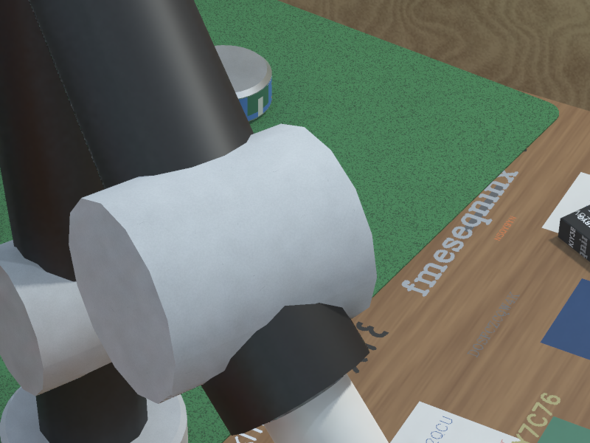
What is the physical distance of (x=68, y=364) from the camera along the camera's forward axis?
1.081 m

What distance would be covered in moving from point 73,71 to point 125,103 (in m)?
0.040

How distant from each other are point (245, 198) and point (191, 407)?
1.682 feet

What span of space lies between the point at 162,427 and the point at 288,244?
1.484 feet

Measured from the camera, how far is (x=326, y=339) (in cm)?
76.9

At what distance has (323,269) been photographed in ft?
2.518

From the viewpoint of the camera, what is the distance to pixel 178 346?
738 mm

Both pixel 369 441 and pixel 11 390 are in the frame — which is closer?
pixel 369 441

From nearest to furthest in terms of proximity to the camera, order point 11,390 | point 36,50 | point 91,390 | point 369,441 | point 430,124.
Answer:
point 369,441, point 36,50, point 91,390, point 11,390, point 430,124

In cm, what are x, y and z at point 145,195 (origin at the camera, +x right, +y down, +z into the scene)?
(-6.4, -1.1, 75.5)

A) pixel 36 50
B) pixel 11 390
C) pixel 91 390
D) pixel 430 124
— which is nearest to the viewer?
pixel 36 50

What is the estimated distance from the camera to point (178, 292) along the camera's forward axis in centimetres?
73.4

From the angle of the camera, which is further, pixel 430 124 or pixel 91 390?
pixel 430 124

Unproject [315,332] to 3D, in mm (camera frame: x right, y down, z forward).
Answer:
(9, 49, 767)

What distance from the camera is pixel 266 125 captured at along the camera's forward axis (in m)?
1.522

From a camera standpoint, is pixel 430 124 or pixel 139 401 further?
pixel 430 124

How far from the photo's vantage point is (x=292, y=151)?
0.781 m

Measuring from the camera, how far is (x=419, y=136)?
151.1cm

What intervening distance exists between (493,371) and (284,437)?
520 millimetres

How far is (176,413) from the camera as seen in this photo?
1.193 m

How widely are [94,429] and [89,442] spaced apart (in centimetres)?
1.3

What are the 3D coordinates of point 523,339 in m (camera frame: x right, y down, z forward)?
(0.171, 0.088, 1.309)

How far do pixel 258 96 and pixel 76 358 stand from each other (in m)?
0.483
